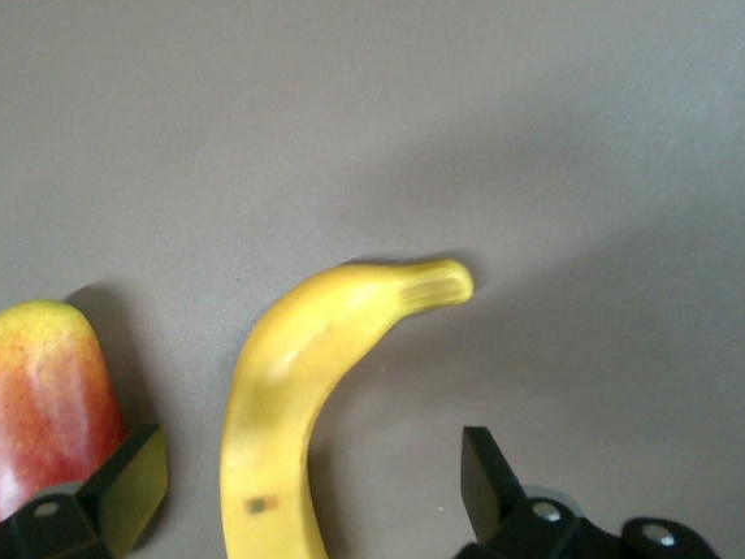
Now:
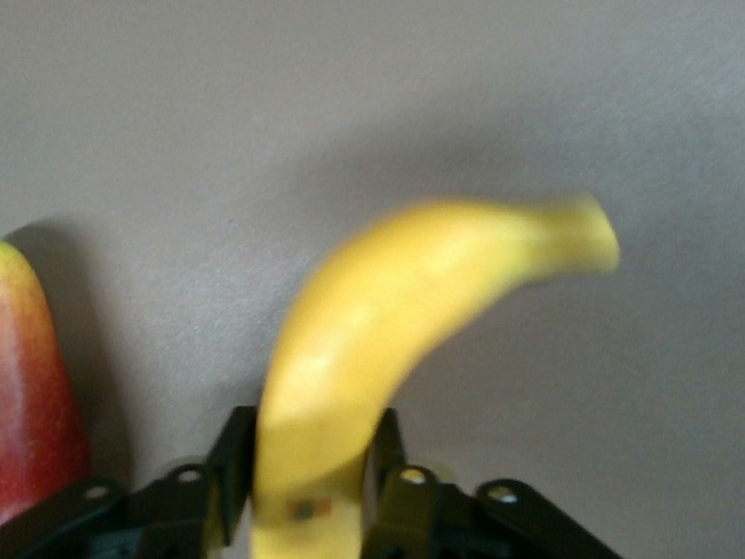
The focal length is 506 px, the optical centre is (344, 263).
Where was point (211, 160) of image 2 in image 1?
[220, 232]
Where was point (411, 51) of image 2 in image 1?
[370, 141]
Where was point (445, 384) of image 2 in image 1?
[410, 402]
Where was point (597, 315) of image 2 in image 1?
[528, 343]
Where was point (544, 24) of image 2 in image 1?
[472, 115]
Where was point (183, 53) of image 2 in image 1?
[196, 151]
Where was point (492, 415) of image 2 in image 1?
[449, 426]
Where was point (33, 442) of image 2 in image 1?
[96, 455]
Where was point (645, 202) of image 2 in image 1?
[561, 251]
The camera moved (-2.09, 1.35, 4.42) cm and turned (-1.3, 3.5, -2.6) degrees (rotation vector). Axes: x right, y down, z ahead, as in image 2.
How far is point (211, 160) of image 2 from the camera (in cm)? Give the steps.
Same point in image 1: (220, 232)
Lens distortion: small
Corrected for the turn = (220, 232) rotated by (1.3, -3.5, 2.6) degrees = (188, 213)
Parallax in y = 213 − 160 = 53 px
Pixels from centre = 213 − 263 = -50 px
Depth = (focal length × move down − pixels from centre × move ahead) / parallax = (506 × 1.35 − (-50) × 4.42) / 53 = (683.1 − (-221)) / 53 = 904.1 / 53 = 17.1 cm
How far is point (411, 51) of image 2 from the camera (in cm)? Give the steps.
Same point in image 1: (370, 141)
Lens distortion: small
Corrected for the turn = (370, 141) rotated by (1.3, -3.5, 2.6) degrees = (345, 130)
Parallax in y = 130 − 51 = 79 px
Pixels from centre = 130 − 263 = -133 px
Depth = (focal length × move down − pixels from centre × move ahead) / parallax = (506 × 1.35 − (-133) × 4.42) / 79 = (683.1 − (-587.86)) / 79 = 1270.96 / 79 = 16.1 cm
